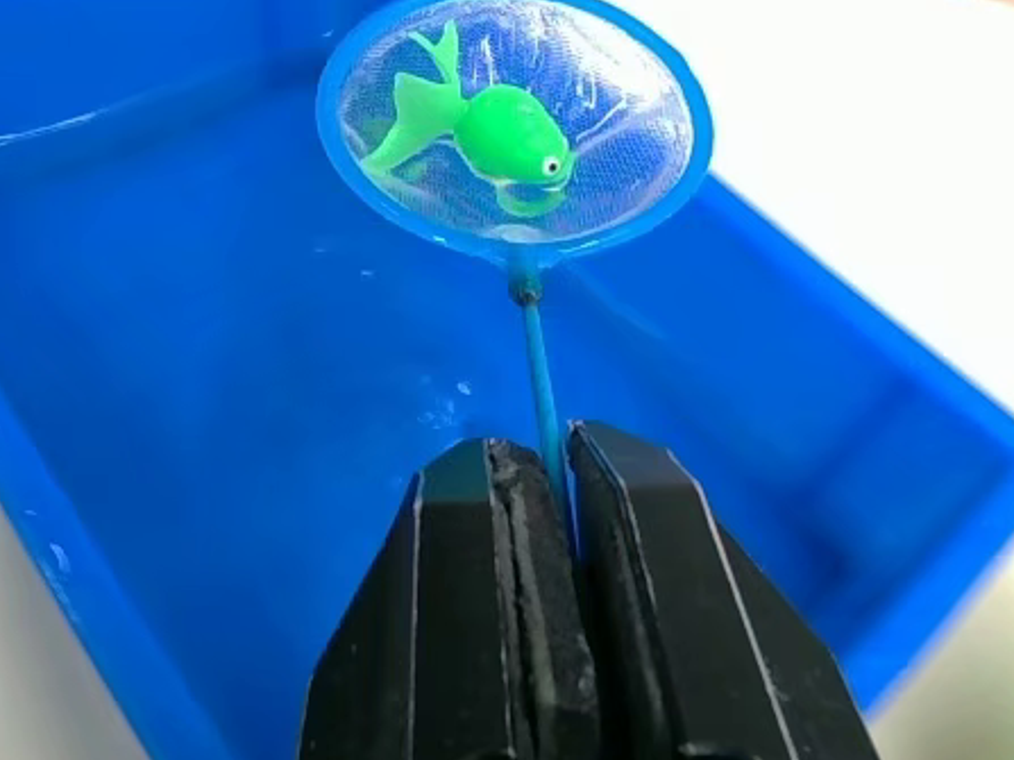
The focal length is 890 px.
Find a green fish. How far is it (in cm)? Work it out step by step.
Location: (504, 130)
Edge pixels: (392, 90), (576, 163)
Span in the image = sqrt((576 - 392)^2 + (163 - 90)^2) = 198 px
Real span ≈ 3.7 cm
Depth = focal length * real span / span in the image = 890 * 3.7 / 198 = 16.6 cm
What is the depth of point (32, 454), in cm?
16.4
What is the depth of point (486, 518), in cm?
7.2
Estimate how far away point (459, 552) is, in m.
0.069
